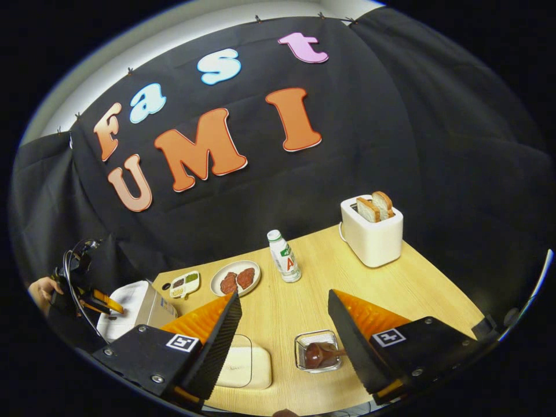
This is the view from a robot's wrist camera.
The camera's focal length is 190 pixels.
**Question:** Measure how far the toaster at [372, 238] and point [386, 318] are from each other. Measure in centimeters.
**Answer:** Close to 37.9 cm.

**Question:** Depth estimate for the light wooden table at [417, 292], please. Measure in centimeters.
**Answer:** The light wooden table at [417, 292] sits about 31.2 cm away.

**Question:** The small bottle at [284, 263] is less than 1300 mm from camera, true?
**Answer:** Yes.

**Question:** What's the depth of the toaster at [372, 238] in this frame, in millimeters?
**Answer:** Roughly 419 mm.

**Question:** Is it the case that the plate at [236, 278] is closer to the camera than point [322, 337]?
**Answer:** No.

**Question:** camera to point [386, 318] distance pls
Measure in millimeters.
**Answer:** The depth is 81 mm.

